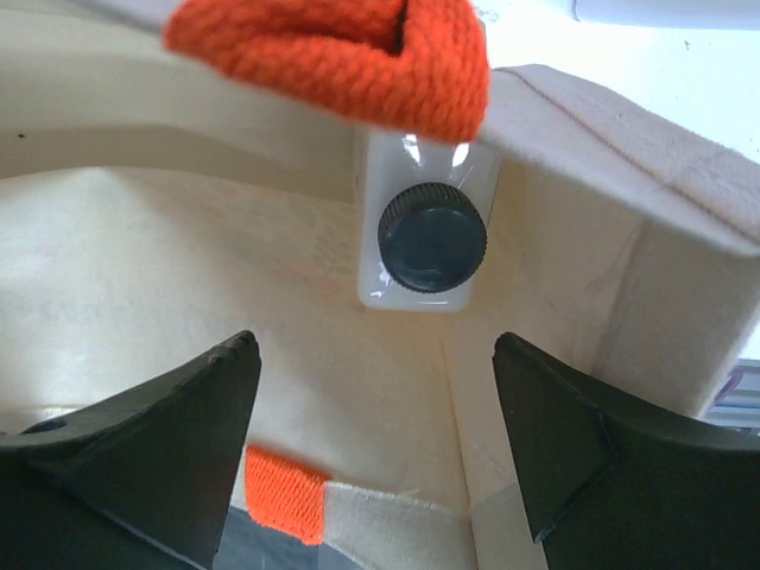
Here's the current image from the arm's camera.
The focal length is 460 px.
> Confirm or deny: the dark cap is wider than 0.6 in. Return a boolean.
true
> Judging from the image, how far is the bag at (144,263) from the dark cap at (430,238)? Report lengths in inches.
6.0 in
